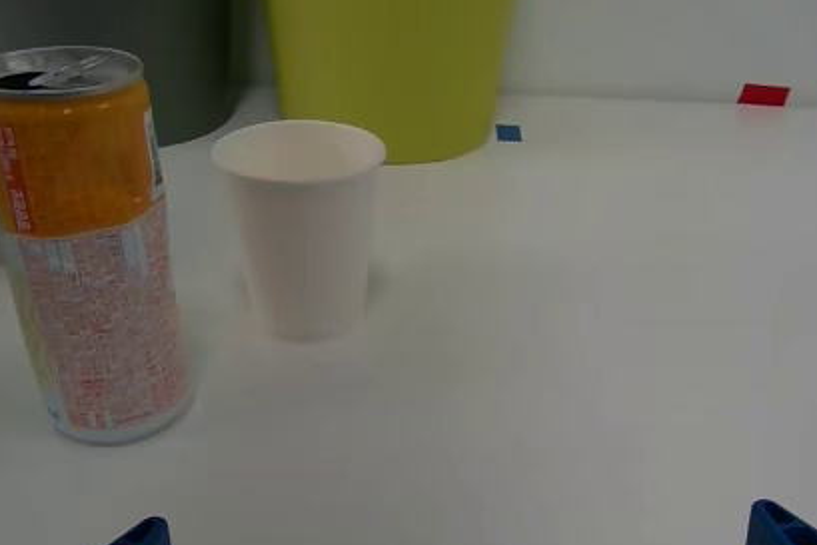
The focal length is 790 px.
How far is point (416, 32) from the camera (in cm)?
49.3
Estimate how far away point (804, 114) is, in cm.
69.7
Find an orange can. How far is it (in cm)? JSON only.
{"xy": [72, 164], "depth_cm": 23.2}
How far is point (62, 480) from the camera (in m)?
0.275
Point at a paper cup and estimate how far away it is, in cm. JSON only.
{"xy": [302, 212], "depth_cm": 30.8}
